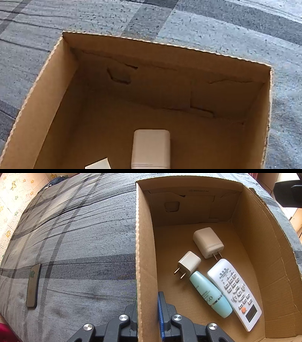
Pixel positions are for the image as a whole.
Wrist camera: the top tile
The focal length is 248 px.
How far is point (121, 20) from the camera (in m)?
0.382
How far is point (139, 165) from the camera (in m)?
0.254
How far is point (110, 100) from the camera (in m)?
0.317
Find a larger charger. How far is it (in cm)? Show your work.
Pixel: (150, 153)
Endpoints: (131, 159), (170, 159)
Size in pixels = 170 - 131 = 39 px
True size ≈ 4.2 cm
Distance = focal length · true size / size in pixels = 248 · 4.2 / 39 = 26.7 cm
